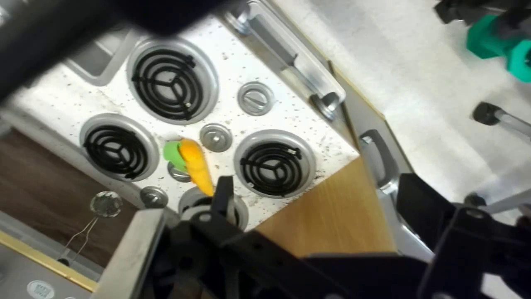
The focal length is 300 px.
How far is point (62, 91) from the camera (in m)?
0.469
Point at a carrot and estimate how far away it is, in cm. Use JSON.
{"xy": [196, 166], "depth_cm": 47.2}
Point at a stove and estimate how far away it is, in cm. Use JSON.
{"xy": [286, 112], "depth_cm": 44.8}
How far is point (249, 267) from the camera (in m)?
0.085
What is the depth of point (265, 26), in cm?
46.3
